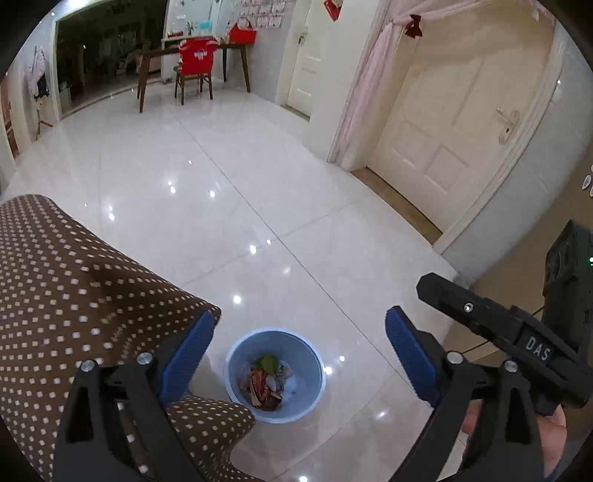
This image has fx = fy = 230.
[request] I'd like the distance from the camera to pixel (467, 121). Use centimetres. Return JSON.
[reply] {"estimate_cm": 100.1}
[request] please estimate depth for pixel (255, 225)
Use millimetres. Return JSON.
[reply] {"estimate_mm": 1117}
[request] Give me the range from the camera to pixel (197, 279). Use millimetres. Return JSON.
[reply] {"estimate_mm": 872}
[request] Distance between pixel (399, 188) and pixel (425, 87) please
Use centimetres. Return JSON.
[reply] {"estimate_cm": 83.6}
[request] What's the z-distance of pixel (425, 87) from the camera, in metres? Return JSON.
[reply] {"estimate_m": 1.087}
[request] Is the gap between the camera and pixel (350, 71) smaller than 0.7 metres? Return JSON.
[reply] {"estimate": false}
